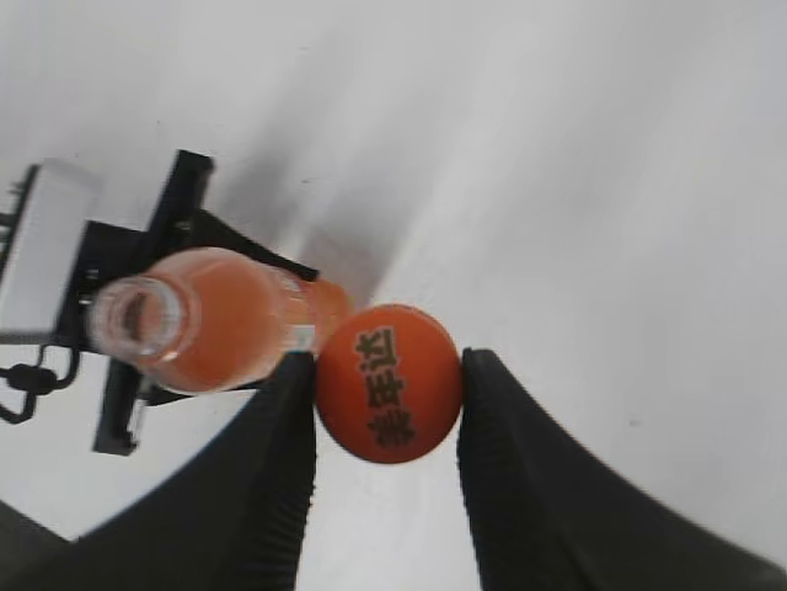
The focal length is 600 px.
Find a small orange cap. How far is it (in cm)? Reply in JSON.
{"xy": [389, 383], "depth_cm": 11.2}
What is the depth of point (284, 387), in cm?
10.0
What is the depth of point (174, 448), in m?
0.431
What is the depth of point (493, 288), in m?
0.408
